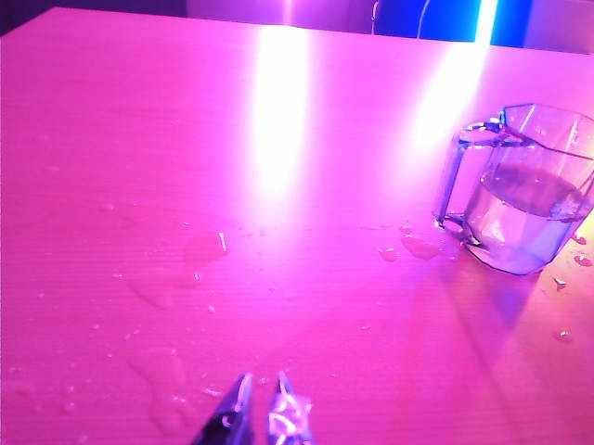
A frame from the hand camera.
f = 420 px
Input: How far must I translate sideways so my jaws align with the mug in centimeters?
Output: 14.3 to the right
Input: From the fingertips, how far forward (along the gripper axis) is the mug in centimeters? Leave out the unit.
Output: 18.3
